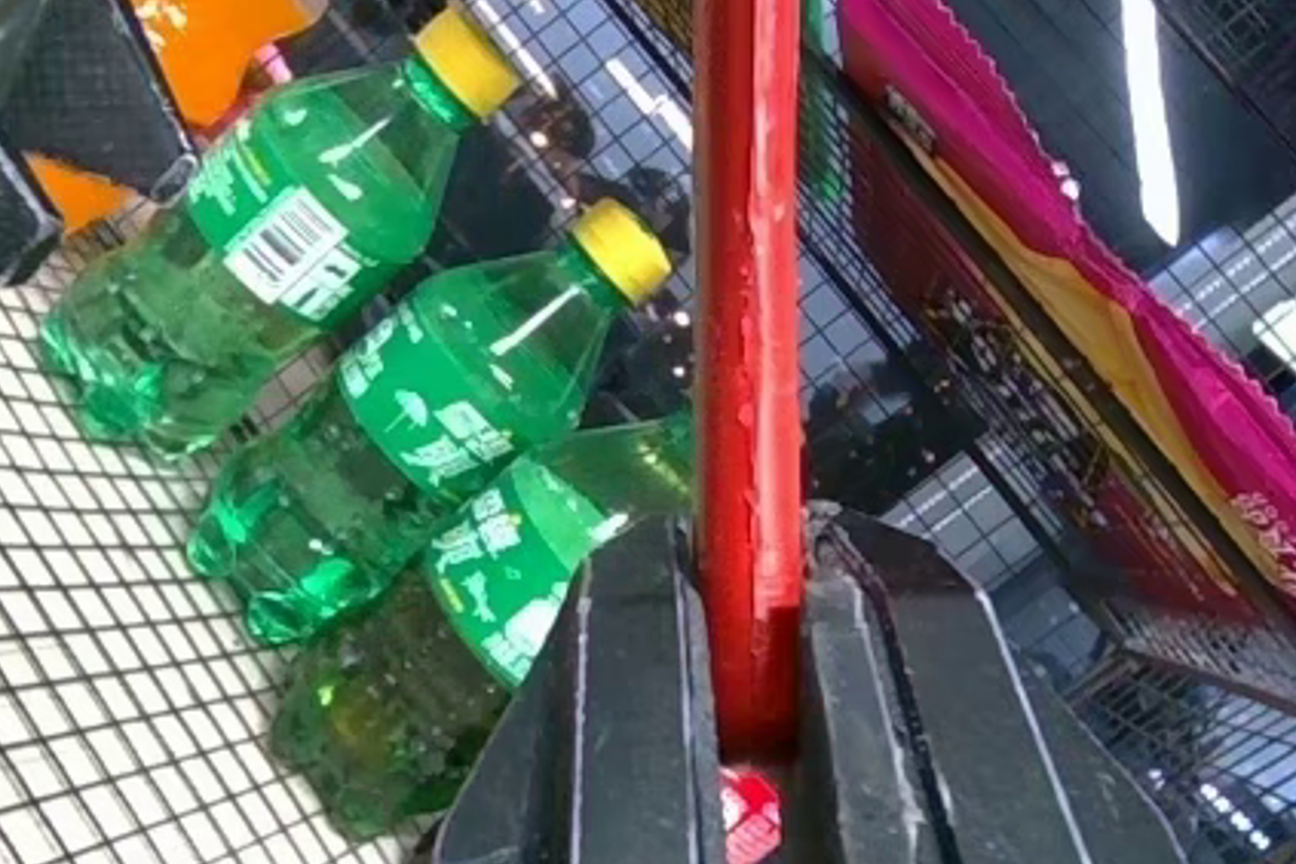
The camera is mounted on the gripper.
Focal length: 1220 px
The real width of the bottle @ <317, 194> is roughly 5.5 cm.
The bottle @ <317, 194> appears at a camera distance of 32.4 cm.
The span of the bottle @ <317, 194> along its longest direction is 16.1 cm.
